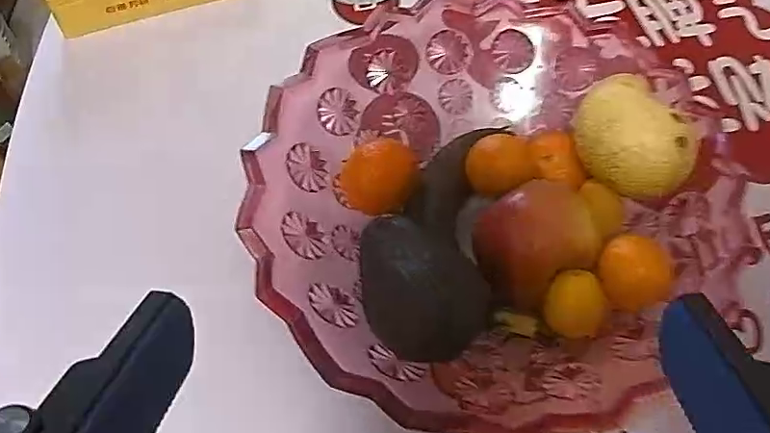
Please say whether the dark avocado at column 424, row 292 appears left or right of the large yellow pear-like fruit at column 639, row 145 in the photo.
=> Left
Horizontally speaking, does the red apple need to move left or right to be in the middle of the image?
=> Left
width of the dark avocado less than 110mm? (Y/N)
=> Y
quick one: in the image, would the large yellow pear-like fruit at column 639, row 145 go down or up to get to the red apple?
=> Down
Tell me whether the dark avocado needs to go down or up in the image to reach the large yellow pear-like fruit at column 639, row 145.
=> Up
